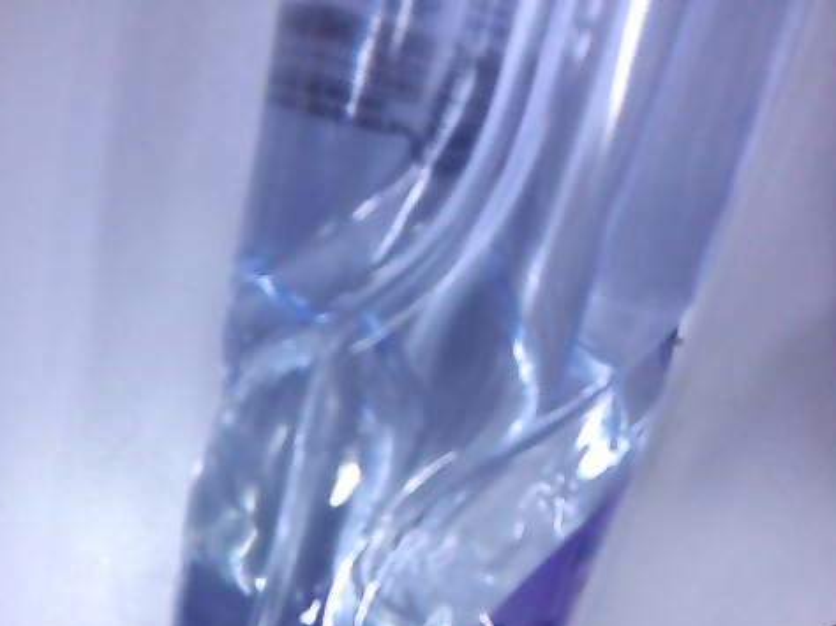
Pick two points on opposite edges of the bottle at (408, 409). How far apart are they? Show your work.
True size ≈ 7.0 cm
Edges: (227, 376), (635, 451)
Size in the image = √((635 - 227)² + (451 - 376)²) = 415 px
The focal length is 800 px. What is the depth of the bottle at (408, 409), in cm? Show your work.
Depth = focal length · true size / size in the image = 800 · 7.0 / 415 = 13.5 cm
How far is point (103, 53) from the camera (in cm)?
12.8
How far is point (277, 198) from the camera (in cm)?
13.0
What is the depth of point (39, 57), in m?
0.129
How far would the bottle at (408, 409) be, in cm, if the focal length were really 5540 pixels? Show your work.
Depth = focal length · true size / size in the image = 5540 · 7.0 / 415 = 93.4 cm
